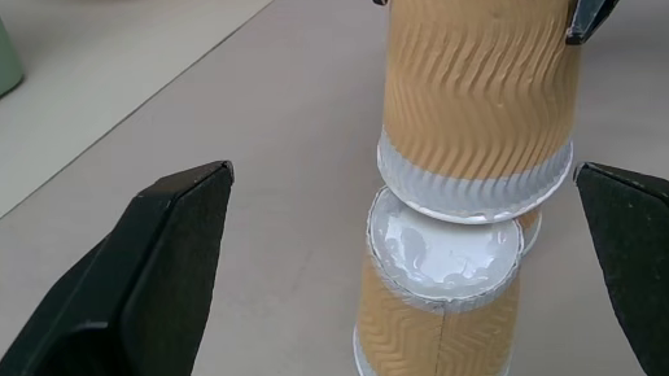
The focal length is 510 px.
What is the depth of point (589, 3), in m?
0.115
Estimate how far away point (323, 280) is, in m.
0.245
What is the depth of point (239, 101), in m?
0.341
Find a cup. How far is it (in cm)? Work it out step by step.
Pixel: (482, 70)
Opposite edges: (390, 47), (578, 64)
Apparent size = √((578 - 390)² + (64 - 47)²) = 189 px
True size ≈ 4.9 cm
Depth = focal length × true size / apparent size = 510 × 4.9 / 189 = 13.2 cm
